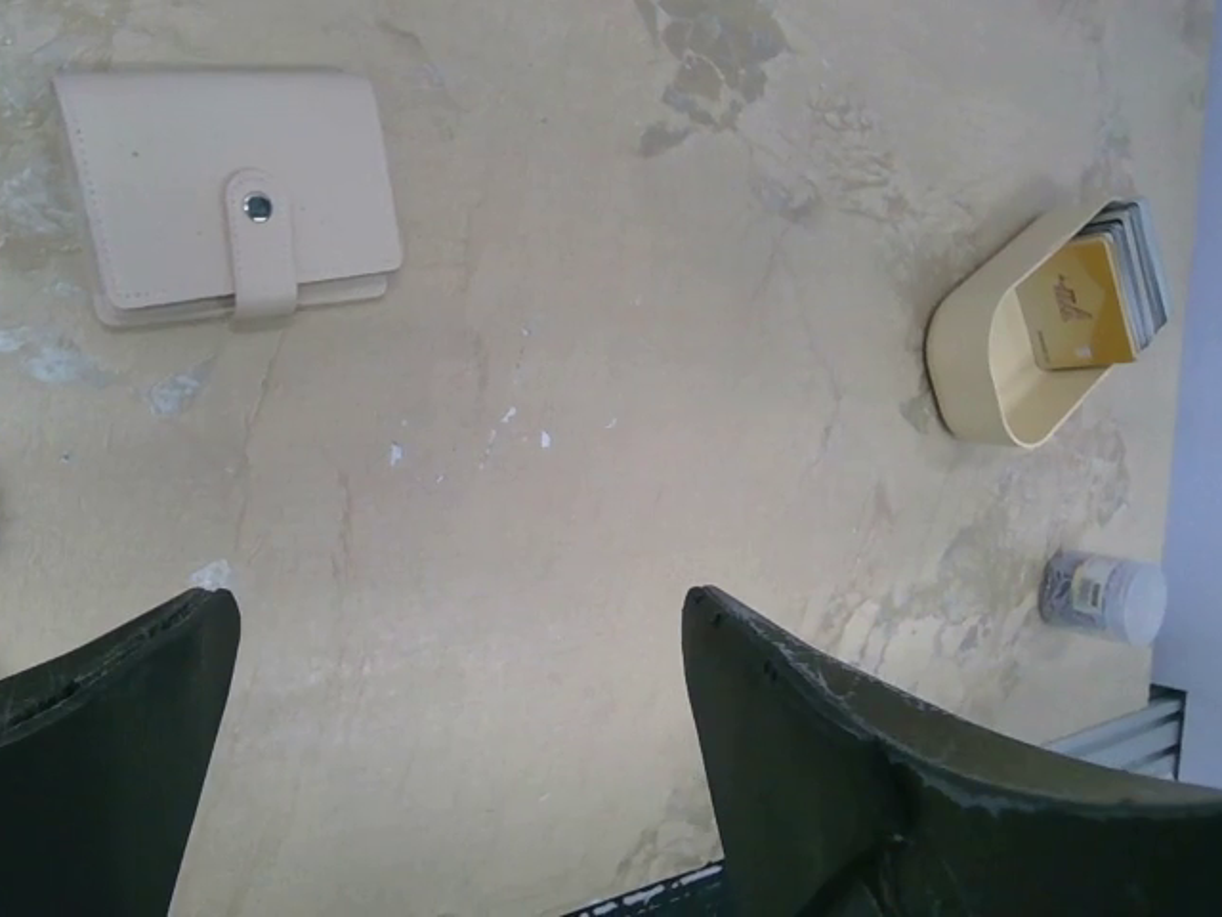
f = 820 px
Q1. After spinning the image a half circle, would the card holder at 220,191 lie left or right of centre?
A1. right

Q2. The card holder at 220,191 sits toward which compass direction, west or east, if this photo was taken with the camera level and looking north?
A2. west

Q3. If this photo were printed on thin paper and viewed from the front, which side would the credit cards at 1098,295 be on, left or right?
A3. right

